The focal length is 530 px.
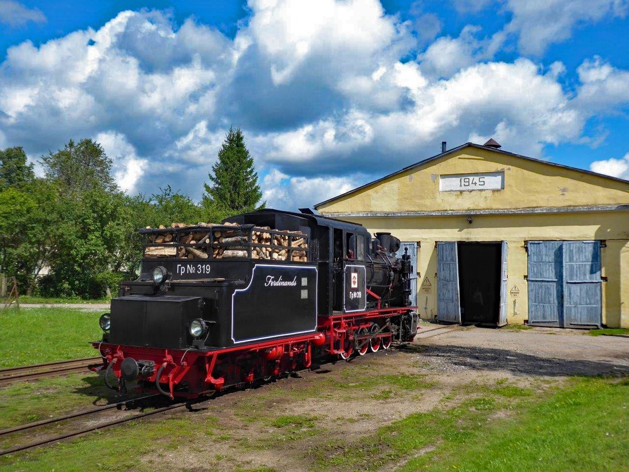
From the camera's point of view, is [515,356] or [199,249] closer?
[199,249]

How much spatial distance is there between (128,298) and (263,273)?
2057mm

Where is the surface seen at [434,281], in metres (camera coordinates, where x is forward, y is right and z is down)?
(21.81, 4.96, 1.89)

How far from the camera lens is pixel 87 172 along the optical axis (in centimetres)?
5172

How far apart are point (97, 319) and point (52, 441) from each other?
13.1m

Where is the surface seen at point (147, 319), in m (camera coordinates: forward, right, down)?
(7.64, -2.43, 1.21)

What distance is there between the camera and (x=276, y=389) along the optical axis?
915 centimetres

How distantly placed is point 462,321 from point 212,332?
1570cm

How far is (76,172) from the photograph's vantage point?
5131 cm

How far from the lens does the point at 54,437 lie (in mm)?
6320

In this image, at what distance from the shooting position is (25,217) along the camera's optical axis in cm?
2725

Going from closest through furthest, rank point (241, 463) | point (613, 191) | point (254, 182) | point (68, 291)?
point (241, 463) → point (613, 191) → point (68, 291) → point (254, 182)

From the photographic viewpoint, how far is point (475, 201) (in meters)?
21.2

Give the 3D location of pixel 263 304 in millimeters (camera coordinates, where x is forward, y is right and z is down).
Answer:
(8328, -801, 1081)

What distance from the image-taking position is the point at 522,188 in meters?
20.5

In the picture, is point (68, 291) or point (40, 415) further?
point (68, 291)

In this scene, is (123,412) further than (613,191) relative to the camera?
No

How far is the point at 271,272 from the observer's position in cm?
847

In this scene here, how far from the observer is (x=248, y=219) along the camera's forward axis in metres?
10.1

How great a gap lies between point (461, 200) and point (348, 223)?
434 inches

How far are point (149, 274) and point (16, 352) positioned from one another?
20.2 ft

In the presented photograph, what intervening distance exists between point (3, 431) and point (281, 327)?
4116 mm

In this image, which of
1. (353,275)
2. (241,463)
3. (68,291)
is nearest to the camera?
(241,463)
